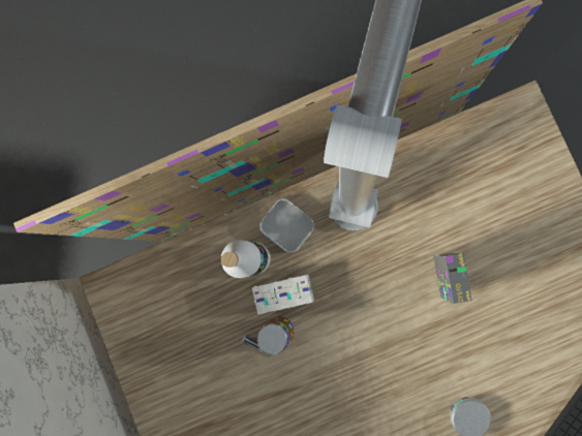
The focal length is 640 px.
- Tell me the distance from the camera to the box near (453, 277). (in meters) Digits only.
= 1.27
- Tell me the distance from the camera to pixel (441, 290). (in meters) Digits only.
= 1.40
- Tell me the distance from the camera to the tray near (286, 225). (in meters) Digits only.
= 1.48
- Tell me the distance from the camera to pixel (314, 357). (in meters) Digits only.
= 1.46
